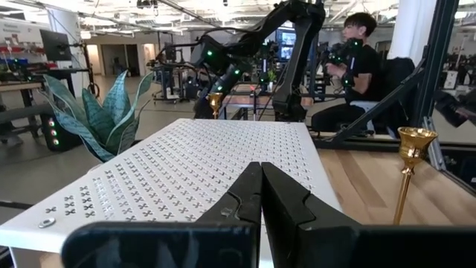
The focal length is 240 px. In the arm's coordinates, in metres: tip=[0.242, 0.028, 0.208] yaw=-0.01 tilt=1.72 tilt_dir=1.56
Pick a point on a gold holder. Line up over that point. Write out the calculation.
Gold holder: at (417, 138)
Where the gripper would land: below the image
Offset right in the image ~ 0.158 m
Offset up in the image ~ 0.118 m
Image right, in the arm's axes = (cos(yaw), sin(yaw)) = (cos(-0.01), sin(-0.01)) = (1.000, -0.010)
Image up, in the arm's axes = (-sin(yaw), cos(yaw)) = (0.010, 1.000)
Move = offset right * image right + offset up * image up = 0.158 * (1.000, -0.010) + 0.118 * (0.010, 1.000) = (0.159, 0.116) m
Target = tip + move = (0.242, 0.028) + (0.159, 0.116) = (0.401, 0.144) m
Distance to move = sqrt(0.159**2 + 0.116**2) = 0.197 m
Lined up already (within 0.02 m)? 0.197 >= 0.02, so no
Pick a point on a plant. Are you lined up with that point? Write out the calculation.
Plant: at (105, 123)
Where the gripper would land: below the image
Offset right in the image ~ -0.235 m
Offset up in the image ~ 0.292 m
Image right, in the arm's axes = (cos(yaw), sin(yaw)) = (cos(-0.01), sin(-0.01)) = (1.000, -0.010)
Image up, in the arm's axes = (-sin(yaw), cos(yaw)) = (0.010, 1.000)
Move = offset right * image right + offset up * image up = -0.235 * (1.000, -0.010) + 0.292 * (0.010, 1.000) = (-0.232, 0.294) m
Target = tip + move = (0.242, 0.028) + (-0.232, 0.294) = (0.010, 0.322) m
Distance to move = sqrt((-0.232)**2 + 0.294**2) = 0.375 m
Lined up (within 0.02 m)? 0.375 >= 0.02, so no
